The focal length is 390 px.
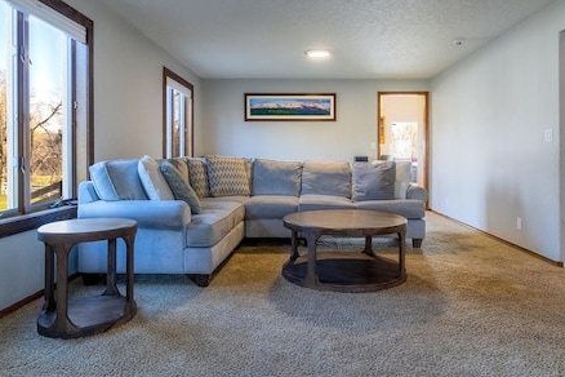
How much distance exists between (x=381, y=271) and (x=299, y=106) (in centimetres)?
410

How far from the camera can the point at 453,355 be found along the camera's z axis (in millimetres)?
1818

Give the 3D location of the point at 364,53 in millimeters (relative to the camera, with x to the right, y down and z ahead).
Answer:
(1050, -1725, 4793)

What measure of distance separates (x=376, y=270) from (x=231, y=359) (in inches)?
61.8

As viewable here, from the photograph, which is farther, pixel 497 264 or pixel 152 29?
pixel 152 29

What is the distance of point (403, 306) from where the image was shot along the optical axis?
94.9 inches

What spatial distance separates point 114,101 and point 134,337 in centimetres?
231

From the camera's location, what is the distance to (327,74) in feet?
19.9

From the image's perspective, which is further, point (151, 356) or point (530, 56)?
point (530, 56)

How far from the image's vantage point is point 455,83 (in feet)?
17.3

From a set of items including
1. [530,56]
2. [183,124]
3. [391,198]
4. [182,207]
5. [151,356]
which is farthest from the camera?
[183,124]

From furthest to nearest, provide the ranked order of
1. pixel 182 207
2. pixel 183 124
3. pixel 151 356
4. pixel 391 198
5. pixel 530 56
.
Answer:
1. pixel 183 124
2. pixel 391 198
3. pixel 530 56
4. pixel 182 207
5. pixel 151 356

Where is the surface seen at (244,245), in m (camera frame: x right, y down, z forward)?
(-0.39, 0.59, 4.16)

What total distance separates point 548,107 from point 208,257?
10.2ft

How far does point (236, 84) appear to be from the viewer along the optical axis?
6.58 m

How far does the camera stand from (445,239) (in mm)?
4283

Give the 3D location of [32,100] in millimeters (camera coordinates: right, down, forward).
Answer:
(-1730, -623, 2762)

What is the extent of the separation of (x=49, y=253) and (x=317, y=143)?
4902mm

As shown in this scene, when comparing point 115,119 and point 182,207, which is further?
point 115,119

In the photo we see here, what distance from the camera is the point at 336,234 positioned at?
276 cm

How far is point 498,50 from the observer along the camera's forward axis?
4.05m

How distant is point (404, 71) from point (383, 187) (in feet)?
8.15

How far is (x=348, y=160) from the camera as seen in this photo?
6.61 meters
